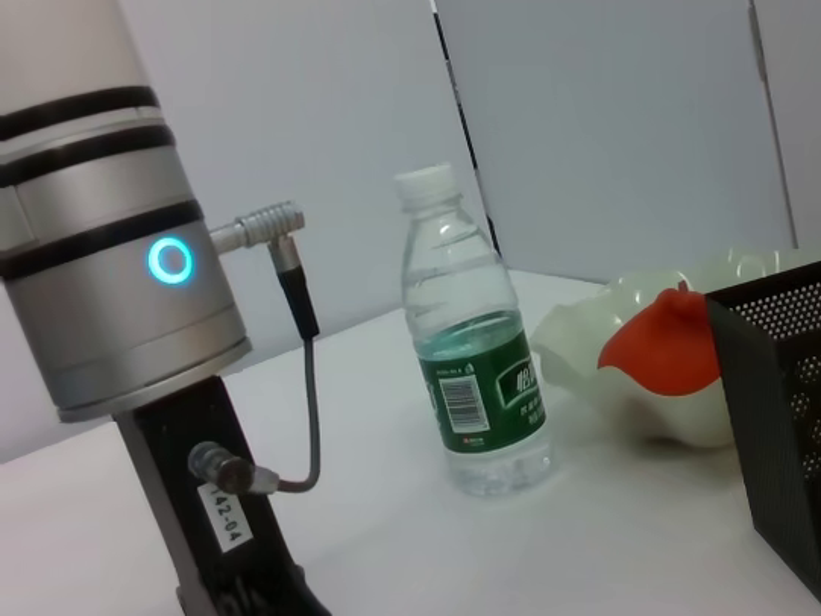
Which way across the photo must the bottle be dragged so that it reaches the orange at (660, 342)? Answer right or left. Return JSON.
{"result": "right"}

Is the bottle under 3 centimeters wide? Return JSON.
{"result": false}

